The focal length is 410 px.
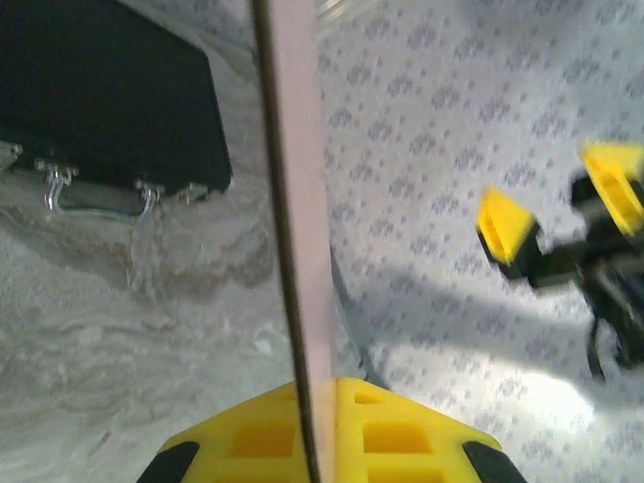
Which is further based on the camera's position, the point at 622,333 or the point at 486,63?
the point at 486,63

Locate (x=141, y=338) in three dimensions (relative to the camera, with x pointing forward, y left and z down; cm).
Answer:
(40.9, 18.2, 9.8)

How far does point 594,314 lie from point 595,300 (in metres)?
0.018

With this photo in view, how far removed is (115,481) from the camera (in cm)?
34.4

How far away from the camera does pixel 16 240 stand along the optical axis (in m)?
0.343

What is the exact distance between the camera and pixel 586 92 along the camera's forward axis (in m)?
0.593

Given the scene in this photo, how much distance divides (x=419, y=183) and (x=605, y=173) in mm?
484

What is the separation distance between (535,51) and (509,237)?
44.3 cm

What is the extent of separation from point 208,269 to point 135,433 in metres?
0.204

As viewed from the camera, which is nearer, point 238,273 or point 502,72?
point 238,273

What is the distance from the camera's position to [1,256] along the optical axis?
33.0 cm

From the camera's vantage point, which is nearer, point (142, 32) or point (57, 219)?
point (57, 219)

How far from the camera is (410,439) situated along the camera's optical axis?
0.230 ft

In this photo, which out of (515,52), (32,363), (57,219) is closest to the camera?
(32,363)

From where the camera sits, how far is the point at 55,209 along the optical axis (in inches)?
14.58

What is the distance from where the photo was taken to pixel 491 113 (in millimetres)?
685

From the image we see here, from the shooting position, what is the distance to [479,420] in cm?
74.5

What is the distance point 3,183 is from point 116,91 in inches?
5.19

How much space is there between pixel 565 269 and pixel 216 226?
41.0 centimetres

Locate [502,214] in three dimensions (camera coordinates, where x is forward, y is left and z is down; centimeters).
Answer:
(36.6, -16.2, -2.4)

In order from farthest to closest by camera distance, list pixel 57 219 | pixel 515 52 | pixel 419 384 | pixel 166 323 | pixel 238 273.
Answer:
1. pixel 419 384
2. pixel 515 52
3. pixel 238 273
4. pixel 166 323
5. pixel 57 219

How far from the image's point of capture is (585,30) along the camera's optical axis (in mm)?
594

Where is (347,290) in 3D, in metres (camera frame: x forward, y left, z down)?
(0.846, -0.052, 0.101)
